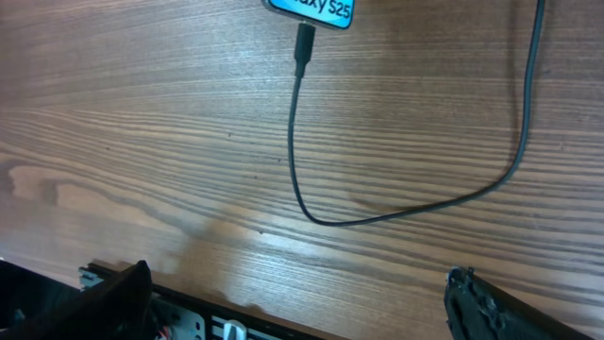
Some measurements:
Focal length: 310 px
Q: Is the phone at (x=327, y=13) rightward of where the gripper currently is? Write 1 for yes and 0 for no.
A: 1
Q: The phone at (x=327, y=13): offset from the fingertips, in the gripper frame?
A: right: 1.8 cm / up: 8.1 cm / forward: 15.7 cm
